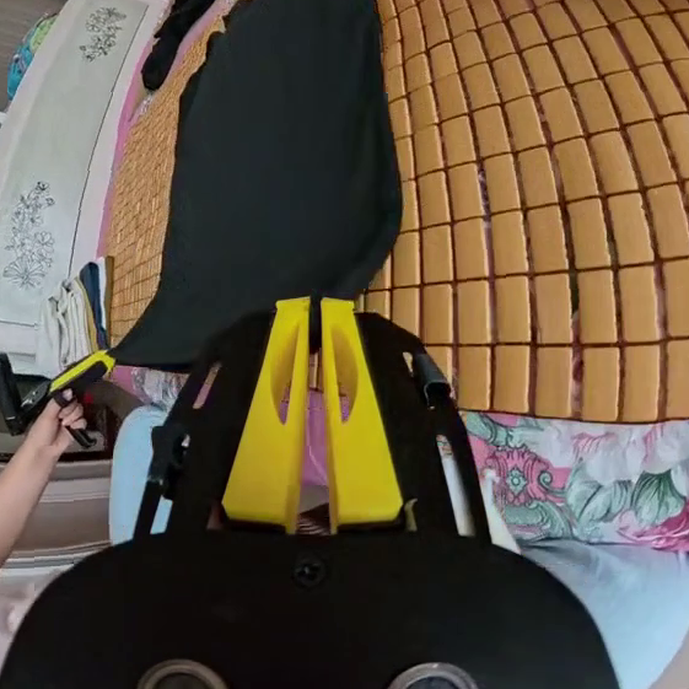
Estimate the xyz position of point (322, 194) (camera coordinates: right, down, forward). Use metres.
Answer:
(-0.017, -0.119, 0.257)

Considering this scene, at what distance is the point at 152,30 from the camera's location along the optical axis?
0.990 meters

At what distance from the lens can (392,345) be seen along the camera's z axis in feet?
0.317

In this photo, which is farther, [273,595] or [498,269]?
[498,269]

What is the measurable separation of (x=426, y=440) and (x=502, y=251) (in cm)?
14.6

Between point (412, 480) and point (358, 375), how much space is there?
0.030 meters

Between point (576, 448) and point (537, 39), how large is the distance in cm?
24.8

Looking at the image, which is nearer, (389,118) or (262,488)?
(262,488)

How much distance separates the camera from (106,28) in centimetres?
85.0

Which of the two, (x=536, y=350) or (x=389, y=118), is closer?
(x=536, y=350)

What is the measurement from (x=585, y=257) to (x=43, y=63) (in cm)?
177.0

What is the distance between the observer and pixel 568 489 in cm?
16.0

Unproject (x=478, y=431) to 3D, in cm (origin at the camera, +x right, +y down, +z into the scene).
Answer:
(7.9, 5.2, 19.4)

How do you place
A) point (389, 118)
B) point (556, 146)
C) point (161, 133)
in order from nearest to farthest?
1. point (556, 146)
2. point (389, 118)
3. point (161, 133)

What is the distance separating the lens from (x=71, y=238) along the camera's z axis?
93.6 centimetres

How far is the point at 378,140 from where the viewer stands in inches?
8.97

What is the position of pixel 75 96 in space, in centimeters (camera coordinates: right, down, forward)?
(-104.2, -94.3, 84.8)

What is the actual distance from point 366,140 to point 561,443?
0.241 metres

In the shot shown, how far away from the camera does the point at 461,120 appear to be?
19.0cm

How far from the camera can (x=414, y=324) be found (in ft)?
0.710

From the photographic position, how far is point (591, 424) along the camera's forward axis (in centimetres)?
15.2

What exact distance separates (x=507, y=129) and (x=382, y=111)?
10.2cm

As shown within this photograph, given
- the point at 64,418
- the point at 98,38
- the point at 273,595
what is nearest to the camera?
the point at 273,595
